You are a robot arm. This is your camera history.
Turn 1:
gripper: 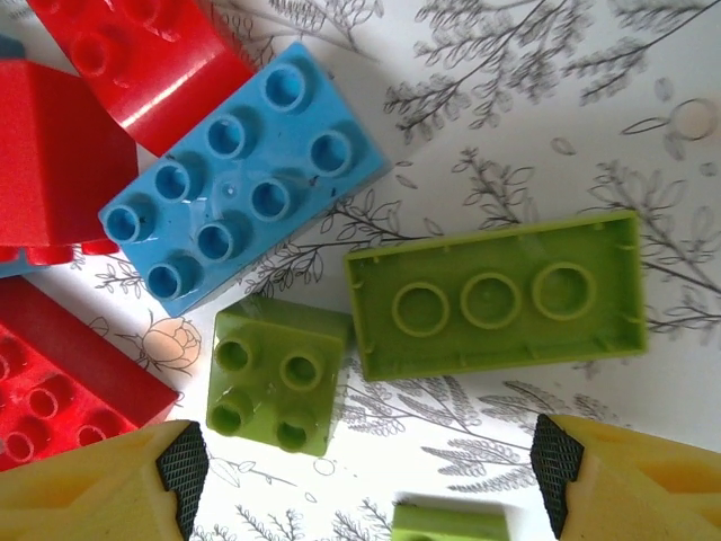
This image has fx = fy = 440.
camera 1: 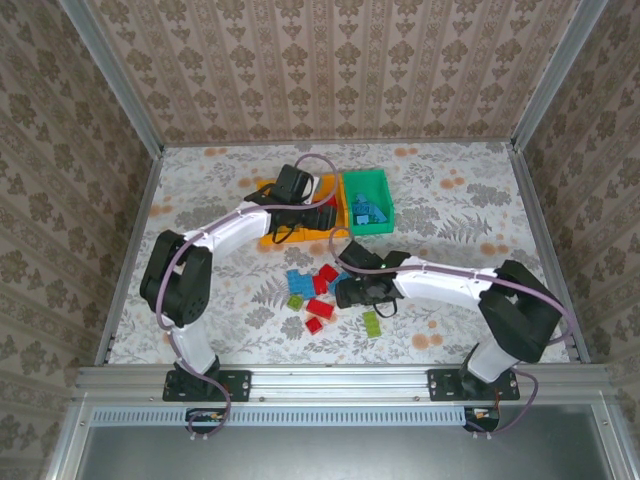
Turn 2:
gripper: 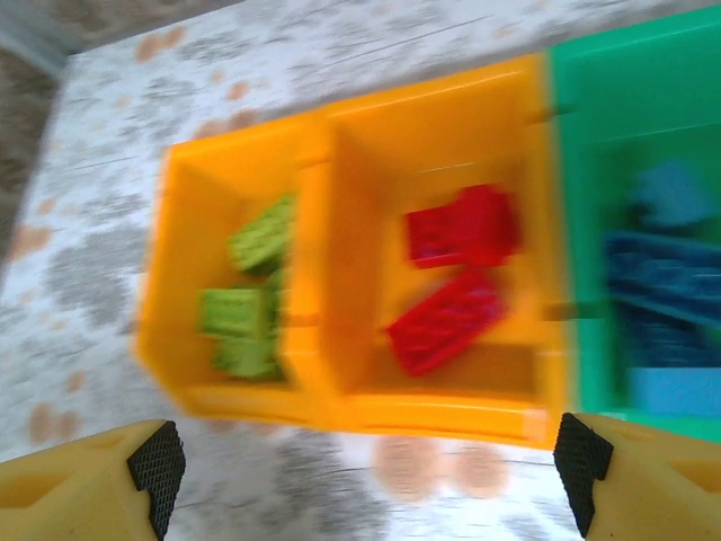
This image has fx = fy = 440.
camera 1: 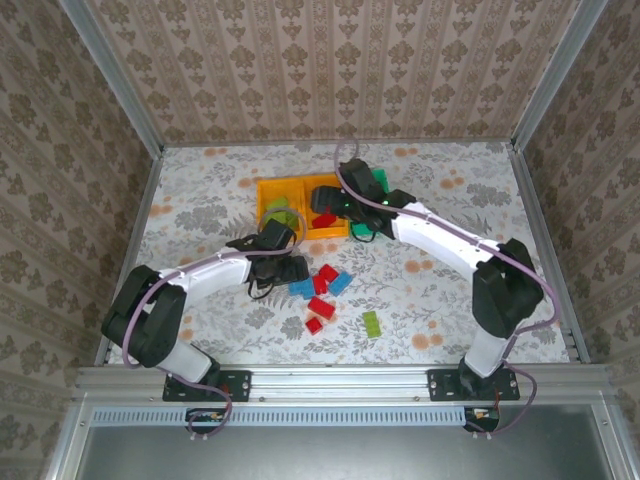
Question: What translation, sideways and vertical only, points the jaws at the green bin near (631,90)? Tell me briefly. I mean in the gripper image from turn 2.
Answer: Move 12.6 centimetres right and 6.2 centimetres up to align with the green bin near (631,90).

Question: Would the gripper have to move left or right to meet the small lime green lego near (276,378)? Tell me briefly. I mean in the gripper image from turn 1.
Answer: Confirmed: left.

